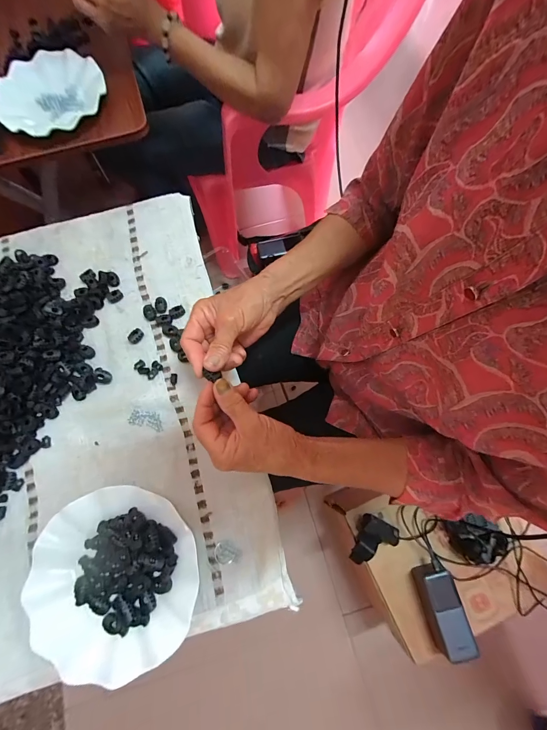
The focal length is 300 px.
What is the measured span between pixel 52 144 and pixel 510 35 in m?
0.60

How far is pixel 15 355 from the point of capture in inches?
14.45

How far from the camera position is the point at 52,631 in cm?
29.4

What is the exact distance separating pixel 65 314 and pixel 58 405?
129 mm

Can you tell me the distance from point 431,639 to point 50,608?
0.62 meters

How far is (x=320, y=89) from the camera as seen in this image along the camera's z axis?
60.7cm

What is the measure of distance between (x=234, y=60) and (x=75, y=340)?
1.744 ft

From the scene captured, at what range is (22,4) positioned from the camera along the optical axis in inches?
24.55

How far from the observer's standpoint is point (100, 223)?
18.92 inches

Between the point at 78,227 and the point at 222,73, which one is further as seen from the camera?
the point at 222,73

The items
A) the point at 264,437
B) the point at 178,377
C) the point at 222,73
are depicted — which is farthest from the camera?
the point at 222,73

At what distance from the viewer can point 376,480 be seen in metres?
0.32

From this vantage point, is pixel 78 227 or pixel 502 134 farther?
pixel 78 227

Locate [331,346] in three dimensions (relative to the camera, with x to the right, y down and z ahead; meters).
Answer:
(0.076, -0.022, 0.409)

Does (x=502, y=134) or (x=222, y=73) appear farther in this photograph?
(x=222, y=73)

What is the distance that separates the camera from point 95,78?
509mm

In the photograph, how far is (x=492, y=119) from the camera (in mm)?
213

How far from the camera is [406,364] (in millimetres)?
326

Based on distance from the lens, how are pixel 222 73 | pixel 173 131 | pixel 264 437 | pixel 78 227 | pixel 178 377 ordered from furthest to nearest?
pixel 173 131 > pixel 222 73 > pixel 78 227 > pixel 178 377 > pixel 264 437

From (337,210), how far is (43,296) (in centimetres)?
41.6

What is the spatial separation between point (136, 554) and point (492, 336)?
0.40 metres

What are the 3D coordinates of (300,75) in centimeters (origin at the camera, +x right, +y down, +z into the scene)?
(4.3, -48.4, 53.0)

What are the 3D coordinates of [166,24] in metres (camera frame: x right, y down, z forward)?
(-0.171, -0.532, 0.486)
